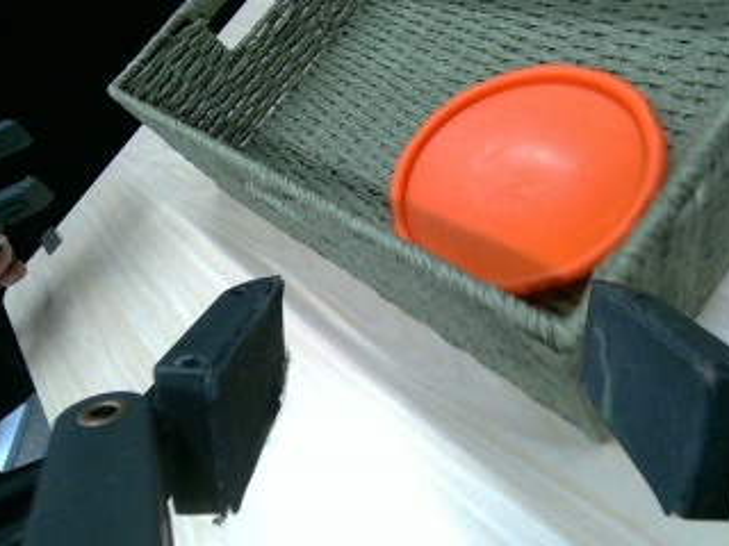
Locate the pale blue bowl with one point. Not in frame.
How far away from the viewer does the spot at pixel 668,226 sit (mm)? 127 millimetres.
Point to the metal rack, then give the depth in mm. Metal rack not visible.
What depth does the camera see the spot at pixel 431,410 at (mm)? 257 millimetres.
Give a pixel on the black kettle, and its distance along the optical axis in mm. Can't see any black kettle.
